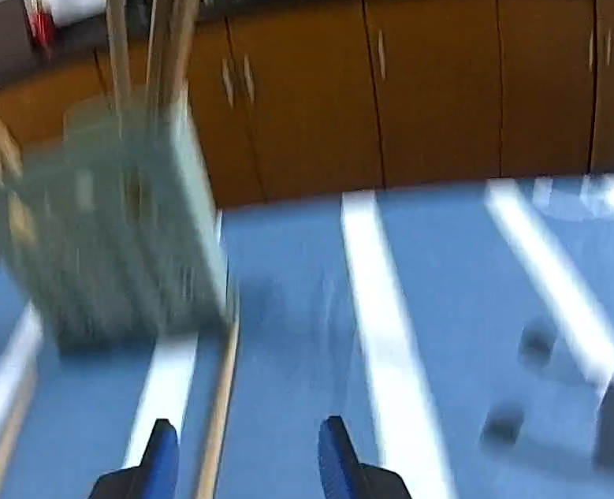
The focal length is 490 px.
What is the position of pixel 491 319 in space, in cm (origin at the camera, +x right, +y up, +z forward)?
(11.6, -4.1, 28.6)

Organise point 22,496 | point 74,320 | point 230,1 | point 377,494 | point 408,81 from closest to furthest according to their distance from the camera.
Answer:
point 377,494 < point 22,496 < point 74,320 < point 230,1 < point 408,81

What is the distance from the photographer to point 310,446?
8.84 inches

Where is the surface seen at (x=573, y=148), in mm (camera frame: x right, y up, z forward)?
(957, 385, 1529)

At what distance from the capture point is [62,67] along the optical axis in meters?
1.21

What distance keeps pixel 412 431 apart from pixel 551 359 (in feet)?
0.32

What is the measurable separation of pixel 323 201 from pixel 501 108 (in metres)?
0.67

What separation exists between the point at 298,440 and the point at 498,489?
0.10 m

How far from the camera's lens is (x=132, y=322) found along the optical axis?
288 millimetres

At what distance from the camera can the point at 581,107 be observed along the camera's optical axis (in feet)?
4.74

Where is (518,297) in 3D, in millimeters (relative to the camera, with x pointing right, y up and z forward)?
(141, -28, 300)

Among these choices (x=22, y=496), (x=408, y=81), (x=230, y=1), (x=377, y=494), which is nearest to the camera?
(x=377, y=494)

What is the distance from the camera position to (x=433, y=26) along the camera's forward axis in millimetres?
1286

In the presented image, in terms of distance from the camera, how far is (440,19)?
1.27 m

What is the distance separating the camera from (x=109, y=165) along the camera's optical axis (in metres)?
0.23

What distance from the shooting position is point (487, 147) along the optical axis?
150.7 centimetres

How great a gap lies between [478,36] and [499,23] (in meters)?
0.09

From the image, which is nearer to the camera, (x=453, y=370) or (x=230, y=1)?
(x=453, y=370)

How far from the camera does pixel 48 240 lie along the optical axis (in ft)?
0.81

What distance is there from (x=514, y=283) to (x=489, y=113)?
4.273 feet

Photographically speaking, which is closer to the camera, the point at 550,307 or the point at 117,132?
the point at 117,132

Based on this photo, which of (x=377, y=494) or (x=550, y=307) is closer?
(x=377, y=494)

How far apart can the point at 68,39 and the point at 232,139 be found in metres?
0.78
